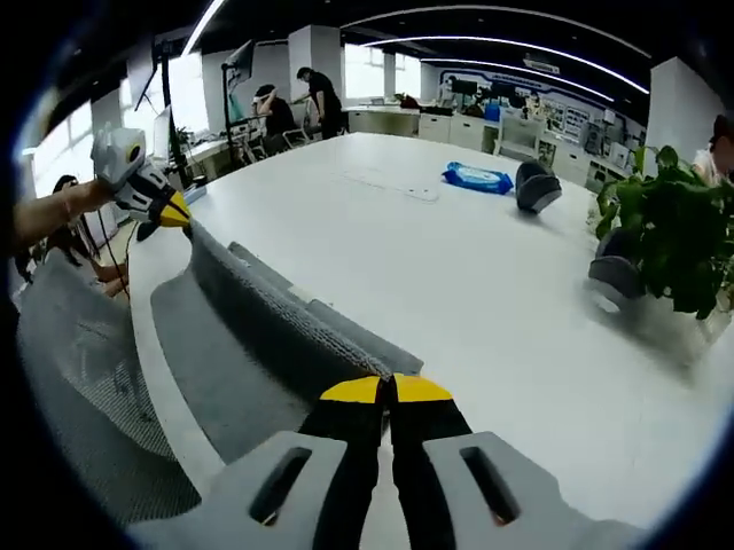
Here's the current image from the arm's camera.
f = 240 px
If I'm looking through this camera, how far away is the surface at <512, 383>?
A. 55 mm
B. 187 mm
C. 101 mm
B
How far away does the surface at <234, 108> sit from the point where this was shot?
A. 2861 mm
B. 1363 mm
B
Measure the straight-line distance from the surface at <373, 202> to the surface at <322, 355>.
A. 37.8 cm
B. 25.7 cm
A
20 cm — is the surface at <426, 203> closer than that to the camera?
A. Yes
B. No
B
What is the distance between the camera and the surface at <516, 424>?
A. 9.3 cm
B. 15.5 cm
B
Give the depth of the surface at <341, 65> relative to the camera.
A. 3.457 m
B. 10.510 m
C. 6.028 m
A
